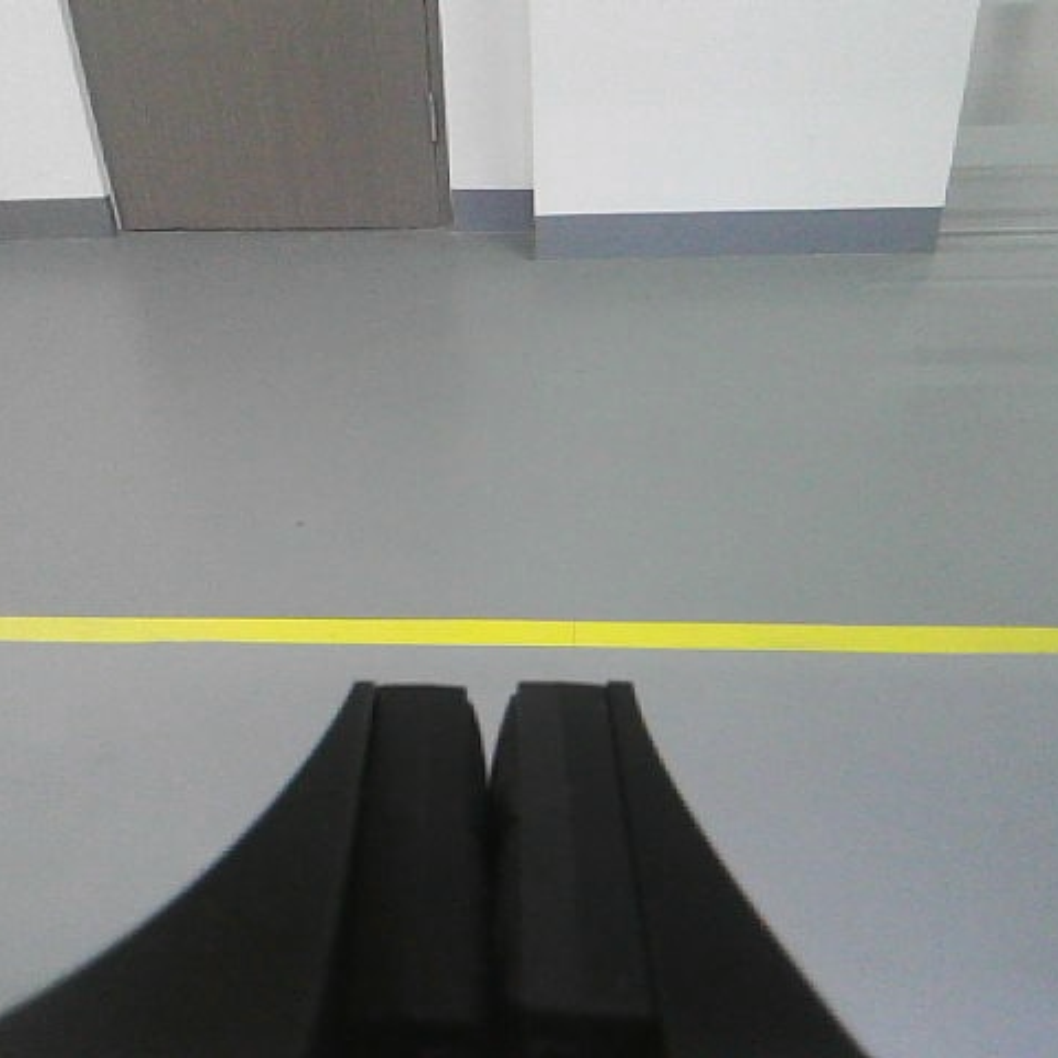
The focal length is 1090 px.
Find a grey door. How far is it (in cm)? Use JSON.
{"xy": [258, 111], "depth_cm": 284.9}
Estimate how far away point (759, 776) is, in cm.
127.4
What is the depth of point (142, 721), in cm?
141.6
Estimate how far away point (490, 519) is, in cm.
176.5
